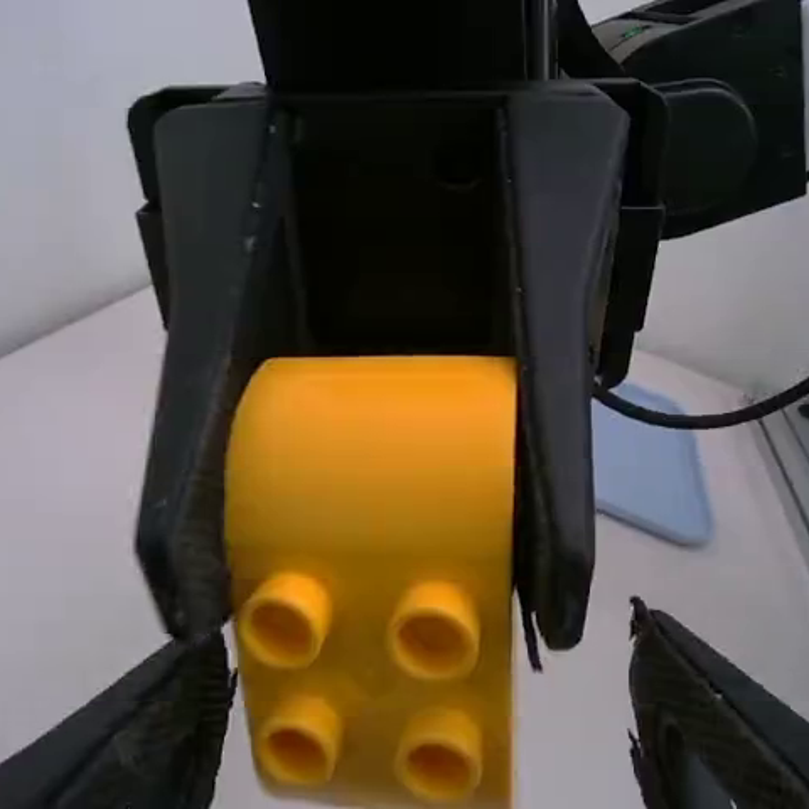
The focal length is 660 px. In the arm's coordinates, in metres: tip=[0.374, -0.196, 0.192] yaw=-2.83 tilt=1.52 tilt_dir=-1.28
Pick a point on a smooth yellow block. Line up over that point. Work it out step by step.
Smooth yellow block: pixel (373, 479)
Going straight down, the gripper lands at: (430, 649)
Error right in the image ≈ -0.015 m
Error up in the image ≈ -0.012 m, ignoring height (the point only appears above the landing spot because of the viewpoint)
Image right, in the arm's axes = (cos(yaw), sin(yaw)) = (cos(-2.83), sin(-2.83)) = (-0.952, -0.307)
Image up, in the arm's axes = (-sin(yaw), cos(yaw)) = (0.307, -0.952)
Move = error right × image right + error up × image up = -0.015 × (-0.952, -0.307) + (-0.012) × (0.307, -0.952) = (0.011, 0.016) m
Target = tip + move = (0.374, -0.196) + (0.011, 0.016) = (0.385, -0.180) m
Distance to move = √(0.011² + 0.016²) = 0.019 m
Lined up already (within 0.02 m)? 0.019 < 0.02, so yes
